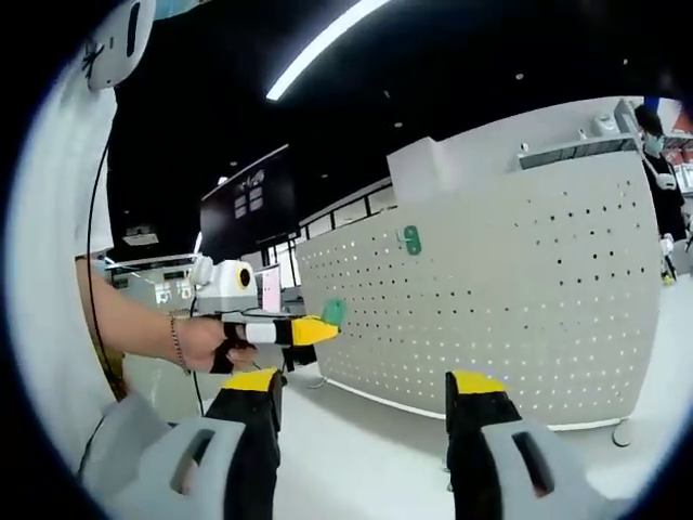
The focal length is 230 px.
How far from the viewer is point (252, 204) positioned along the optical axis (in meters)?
0.781

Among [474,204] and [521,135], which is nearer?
[474,204]

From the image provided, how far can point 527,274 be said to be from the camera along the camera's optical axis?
224mm

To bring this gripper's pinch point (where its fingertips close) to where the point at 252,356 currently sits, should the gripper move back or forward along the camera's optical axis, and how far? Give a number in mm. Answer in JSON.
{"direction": "forward", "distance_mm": 118}

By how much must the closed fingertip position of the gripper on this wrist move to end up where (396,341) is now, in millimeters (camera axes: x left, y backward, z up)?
(-55, -254, -78)

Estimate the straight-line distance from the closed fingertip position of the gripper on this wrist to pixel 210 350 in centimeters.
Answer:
21.0

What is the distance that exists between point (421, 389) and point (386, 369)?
8.2 cm

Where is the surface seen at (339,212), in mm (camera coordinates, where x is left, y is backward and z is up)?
(411, -4735, 1120)

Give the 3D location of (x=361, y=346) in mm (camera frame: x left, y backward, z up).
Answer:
(-4, -448, -164)

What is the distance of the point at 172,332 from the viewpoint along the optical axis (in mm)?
200

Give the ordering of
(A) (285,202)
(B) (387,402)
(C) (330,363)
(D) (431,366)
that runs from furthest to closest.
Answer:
(A) (285,202) > (C) (330,363) > (B) (387,402) > (D) (431,366)

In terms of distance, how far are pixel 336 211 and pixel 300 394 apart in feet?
14.949

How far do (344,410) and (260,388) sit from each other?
41.6cm

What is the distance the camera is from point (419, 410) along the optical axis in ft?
1.172

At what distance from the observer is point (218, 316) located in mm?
227

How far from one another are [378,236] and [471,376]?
318 mm

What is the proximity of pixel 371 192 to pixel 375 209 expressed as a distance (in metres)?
0.326

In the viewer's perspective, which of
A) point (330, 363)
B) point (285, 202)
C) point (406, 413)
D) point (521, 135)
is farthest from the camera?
point (521, 135)

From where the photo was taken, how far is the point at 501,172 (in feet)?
6.936

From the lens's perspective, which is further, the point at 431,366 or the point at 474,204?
the point at 431,366

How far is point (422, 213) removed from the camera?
32.1cm

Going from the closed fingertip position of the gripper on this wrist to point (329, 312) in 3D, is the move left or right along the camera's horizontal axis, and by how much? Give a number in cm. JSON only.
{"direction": "left", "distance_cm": 4.2}

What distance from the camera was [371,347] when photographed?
42.7 cm

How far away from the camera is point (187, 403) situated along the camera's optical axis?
0.431 m

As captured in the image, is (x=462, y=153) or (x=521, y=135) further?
(x=462, y=153)

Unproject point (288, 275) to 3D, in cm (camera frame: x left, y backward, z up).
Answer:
(172.3, -542.2, -24.1)

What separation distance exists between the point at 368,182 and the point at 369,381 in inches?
154.21
